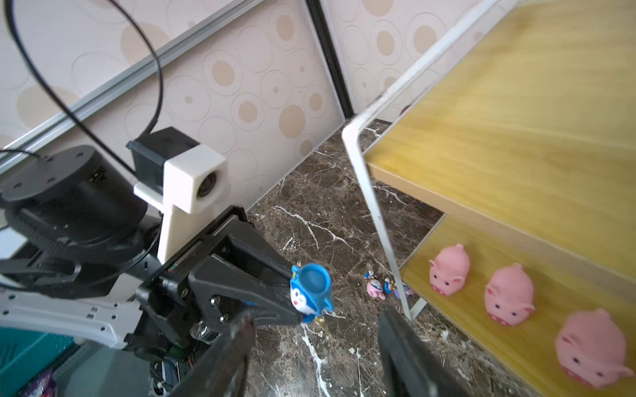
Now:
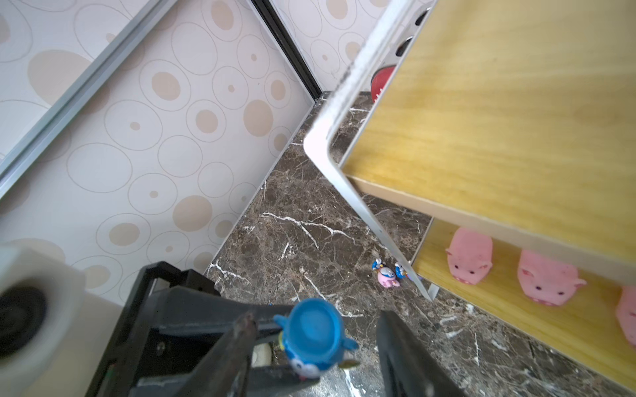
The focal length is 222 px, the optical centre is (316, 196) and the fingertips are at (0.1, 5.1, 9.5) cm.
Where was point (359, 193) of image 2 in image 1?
[371, 179]
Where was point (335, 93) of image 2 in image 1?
[367, 107]
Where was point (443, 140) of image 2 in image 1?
[442, 154]
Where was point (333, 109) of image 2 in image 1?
[365, 114]
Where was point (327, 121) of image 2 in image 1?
[360, 120]
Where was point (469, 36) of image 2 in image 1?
[473, 93]
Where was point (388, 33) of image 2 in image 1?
[417, 72]
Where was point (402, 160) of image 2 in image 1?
[409, 160]
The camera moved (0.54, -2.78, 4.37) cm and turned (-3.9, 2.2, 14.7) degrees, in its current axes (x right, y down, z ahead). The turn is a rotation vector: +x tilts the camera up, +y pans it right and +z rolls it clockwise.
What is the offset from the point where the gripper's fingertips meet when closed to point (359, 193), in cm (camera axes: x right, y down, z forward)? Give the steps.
Same point in image 1: (371, 179)
Lens distortion: small
With the camera's turn undone = (371, 179) rotated by (3.9, -2.2, -14.7) degrees = (355, 152)
Parallax in y = 152 - 193 = -41 px
Pixels from centre = 152 - 196 = -44 px
Depth = (focal length · move down - pixels from centre · move ahead) / parallax = (222 · (-2.78) - (-44) · 4.37) / (-41) = (-617.16 - (-192.28)) / (-41) = -424.88 / (-41) = 10.4 cm
Right of the camera = (x - centre x) · depth / focal length = (359 - 316) · 10.4 / 222 = 2.0 cm
Down from the camera = (y - centre y) · depth / focal length = (193 - 196) · 10.4 / 222 = -0.1 cm
From the fingertips = (right, down, depth) - fingertips = (2.0, -0.1, 10.4) - (0.1, 5.1, 9.5) = (1.9, -5.2, 0.9) cm
If I closed now, would that point be between the fingertips? no
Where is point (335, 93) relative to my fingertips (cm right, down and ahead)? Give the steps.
Same point in image 1: (367, 107)
Lens distortion: small, but non-square pixels can throw off triangulation
Depth ≈ 8.2 cm
Right of the camera ≈ 0.7 cm
Down from the camera ≈ -3.6 cm
From the fingertips = (right, down, depth) - fingertips = (0.7, -3.6, 8.2) - (0.1, 5.1, 9.5) = (0.6, -8.7, -1.3) cm
If I closed now, would that point be between the fingertips? no
